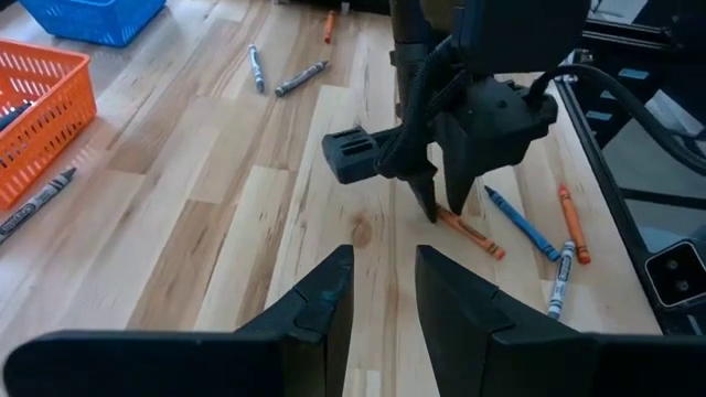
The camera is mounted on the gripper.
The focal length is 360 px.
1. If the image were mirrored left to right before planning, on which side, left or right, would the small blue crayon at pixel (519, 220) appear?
left
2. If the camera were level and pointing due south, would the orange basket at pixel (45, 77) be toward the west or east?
east
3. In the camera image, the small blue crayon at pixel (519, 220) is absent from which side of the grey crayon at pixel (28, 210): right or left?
left
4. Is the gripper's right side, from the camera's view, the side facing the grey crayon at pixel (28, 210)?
no
